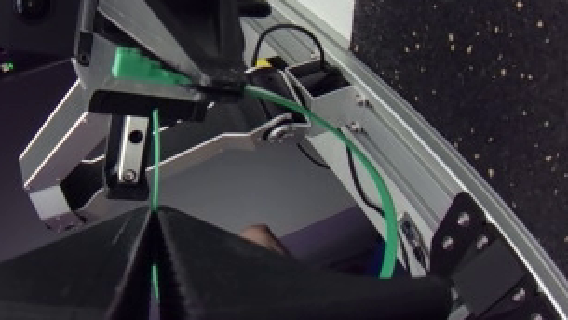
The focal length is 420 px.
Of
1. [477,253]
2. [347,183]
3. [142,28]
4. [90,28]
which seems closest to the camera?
[142,28]

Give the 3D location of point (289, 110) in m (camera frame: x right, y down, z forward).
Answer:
(0.006, -0.050, 0.432)

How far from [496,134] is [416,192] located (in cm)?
11.8

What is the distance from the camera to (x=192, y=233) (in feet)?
0.264

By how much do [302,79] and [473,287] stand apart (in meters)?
0.296

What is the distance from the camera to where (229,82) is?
0.092 m

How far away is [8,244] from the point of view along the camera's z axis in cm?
130.3

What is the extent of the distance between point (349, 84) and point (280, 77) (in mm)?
83

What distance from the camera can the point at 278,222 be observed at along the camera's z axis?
162.7cm

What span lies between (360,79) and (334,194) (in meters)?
1.280

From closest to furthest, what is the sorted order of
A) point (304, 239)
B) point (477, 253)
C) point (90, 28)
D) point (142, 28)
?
point (142, 28), point (90, 28), point (477, 253), point (304, 239)

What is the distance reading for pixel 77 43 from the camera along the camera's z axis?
0.160 meters

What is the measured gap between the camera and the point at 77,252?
0.201 ft

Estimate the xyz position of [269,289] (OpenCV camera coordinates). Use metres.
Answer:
(-0.001, 0.017, 0.053)

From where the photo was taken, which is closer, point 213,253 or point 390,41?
point 213,253

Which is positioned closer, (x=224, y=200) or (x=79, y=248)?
(x=79, y=248)

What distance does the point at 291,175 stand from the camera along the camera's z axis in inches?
68.65

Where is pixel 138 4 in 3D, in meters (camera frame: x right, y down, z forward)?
(-0.040, -0.044, 0.109)

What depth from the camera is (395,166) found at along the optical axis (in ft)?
1.486

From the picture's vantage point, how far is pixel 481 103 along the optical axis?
340 millimetres

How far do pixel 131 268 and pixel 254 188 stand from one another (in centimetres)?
163.6

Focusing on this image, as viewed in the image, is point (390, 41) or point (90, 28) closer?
point (90, 28)

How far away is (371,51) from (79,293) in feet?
1.497
